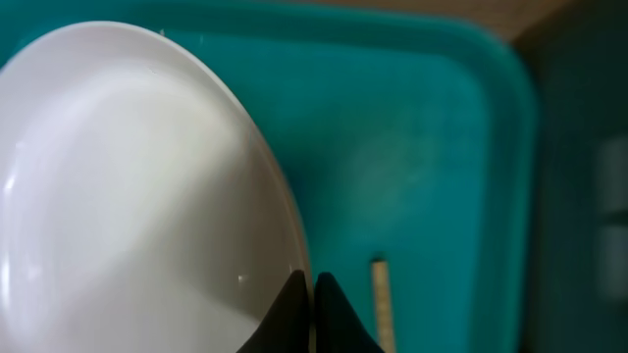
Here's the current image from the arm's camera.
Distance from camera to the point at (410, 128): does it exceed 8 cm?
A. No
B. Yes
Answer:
B.
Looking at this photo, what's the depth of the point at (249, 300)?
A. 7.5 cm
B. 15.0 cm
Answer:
B.
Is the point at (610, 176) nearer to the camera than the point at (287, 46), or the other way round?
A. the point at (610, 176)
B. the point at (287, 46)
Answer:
A.
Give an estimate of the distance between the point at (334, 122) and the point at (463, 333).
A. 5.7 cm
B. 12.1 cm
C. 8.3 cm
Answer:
B.
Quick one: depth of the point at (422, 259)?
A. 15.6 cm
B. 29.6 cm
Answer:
A.
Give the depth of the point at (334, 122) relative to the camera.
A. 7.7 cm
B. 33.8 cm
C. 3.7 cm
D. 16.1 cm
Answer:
D.
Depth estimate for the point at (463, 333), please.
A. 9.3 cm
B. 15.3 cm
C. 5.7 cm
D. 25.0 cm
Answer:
B.
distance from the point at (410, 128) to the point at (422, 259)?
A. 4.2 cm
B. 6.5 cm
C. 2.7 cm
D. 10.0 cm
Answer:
B.
